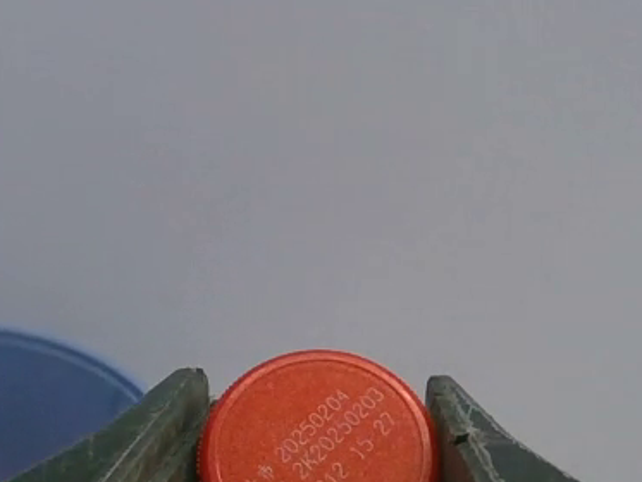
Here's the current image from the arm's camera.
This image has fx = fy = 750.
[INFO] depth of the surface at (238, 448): 4.8 inches
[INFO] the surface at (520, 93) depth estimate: 21.5 inches
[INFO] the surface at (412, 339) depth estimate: 25.0 inches
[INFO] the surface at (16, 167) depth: 21.7 inches
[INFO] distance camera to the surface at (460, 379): 25.9 inches
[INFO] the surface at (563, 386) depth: 26.3 inches
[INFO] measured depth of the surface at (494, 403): 26.4 inches
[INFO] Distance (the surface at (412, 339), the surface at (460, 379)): 2.5 inches
